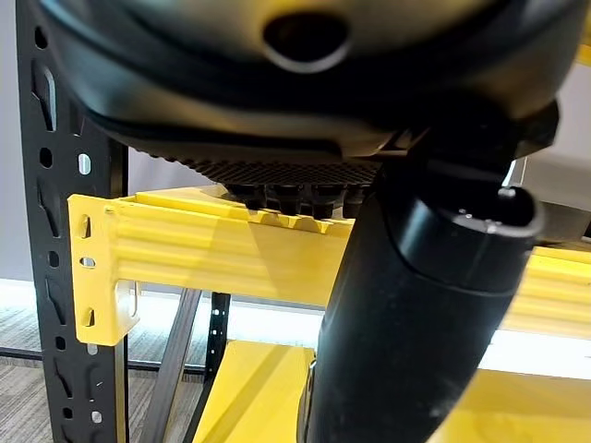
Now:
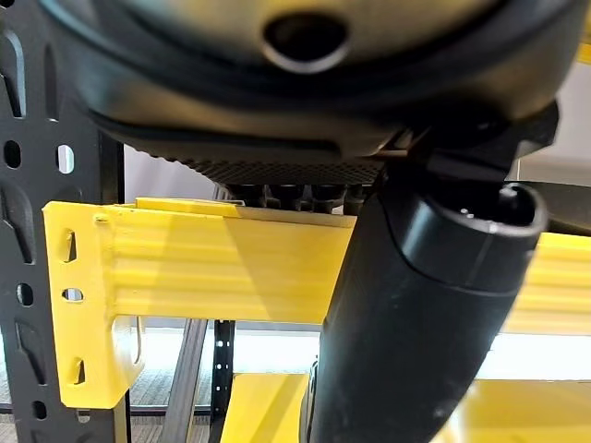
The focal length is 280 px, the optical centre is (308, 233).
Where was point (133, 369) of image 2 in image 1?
[130, 320]
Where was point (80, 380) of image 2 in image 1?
[91, 324]
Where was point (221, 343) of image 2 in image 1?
[217, 312]
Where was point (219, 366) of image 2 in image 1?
[214, 332]
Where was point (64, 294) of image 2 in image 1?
[81, 261]
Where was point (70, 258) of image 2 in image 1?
[86, 236]
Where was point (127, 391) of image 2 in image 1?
[125, 337]
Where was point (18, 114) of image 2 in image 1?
[50, 129]
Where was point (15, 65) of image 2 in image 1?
[48, 93]
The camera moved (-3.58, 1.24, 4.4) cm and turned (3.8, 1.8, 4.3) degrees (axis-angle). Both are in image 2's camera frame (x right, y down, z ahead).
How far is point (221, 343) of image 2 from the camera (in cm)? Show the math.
Match in image 1: (217, 312)
Lens distortion: small
Corrected for the turn = (217, 312) rotated by (-3.8, -1.8, -4.3) degrees = (212, 341)
Disparity in x = 212 − 221 = -9 px, too small to triangulate
Depth ≈ 69.3 cm
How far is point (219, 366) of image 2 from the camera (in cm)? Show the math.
Match in image 1: (214, 332)
Lens distortion: small
Corrected for the turn = (214, 332) rotated by (-3.8, -1.8, -4.3) degrees = (210, 362)
Disparity in x = 210 − 219 = -9 px, too small to triangulate
Depth ≈ 68.4 cm
